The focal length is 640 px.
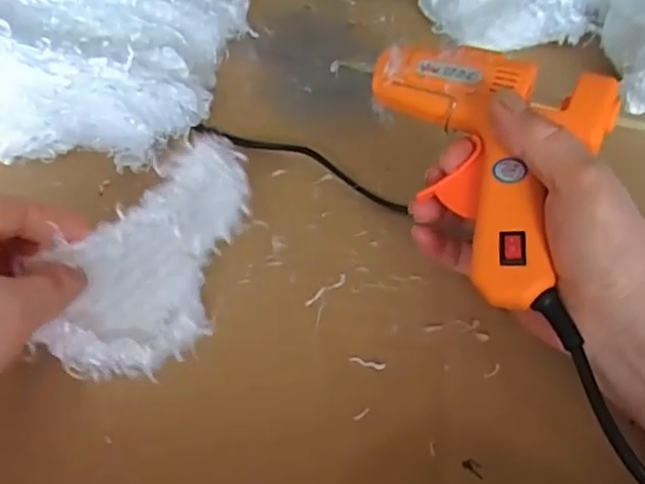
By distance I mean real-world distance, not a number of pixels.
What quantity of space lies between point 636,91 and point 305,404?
29.9cm

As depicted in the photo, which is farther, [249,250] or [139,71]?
[139,71]

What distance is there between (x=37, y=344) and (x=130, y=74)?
0.565ft

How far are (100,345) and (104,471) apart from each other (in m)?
0.055

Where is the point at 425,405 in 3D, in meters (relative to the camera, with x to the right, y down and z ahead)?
(0.046, 0.074, 0.291)

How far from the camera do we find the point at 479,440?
280 mm

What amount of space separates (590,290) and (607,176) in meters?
0.047

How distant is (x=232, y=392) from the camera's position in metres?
0.297

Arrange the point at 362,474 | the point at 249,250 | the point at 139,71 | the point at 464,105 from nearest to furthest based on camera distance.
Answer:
the point at 362,474, the point at 464,105, the point at 249,250, the point at 139,71

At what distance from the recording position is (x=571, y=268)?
26.6 cm

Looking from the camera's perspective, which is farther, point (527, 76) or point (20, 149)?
point (20, 149)

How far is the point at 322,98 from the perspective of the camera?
1.480 ft

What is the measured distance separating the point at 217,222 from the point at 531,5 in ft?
0.993

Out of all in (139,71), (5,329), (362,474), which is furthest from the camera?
(139,71)

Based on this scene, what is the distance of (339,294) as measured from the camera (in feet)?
1.086

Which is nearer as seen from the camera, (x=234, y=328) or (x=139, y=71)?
(x=234, y=328)

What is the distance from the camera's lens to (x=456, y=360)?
0.308m

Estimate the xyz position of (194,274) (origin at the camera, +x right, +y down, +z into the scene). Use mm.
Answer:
(-64, 16, 323)

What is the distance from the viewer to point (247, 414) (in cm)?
29.0

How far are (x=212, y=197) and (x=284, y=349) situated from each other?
0.084 m

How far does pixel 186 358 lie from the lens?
12.04 inches

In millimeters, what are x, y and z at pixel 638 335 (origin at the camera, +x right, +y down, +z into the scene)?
(126, 37, 256)

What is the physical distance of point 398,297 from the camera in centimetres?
33.2
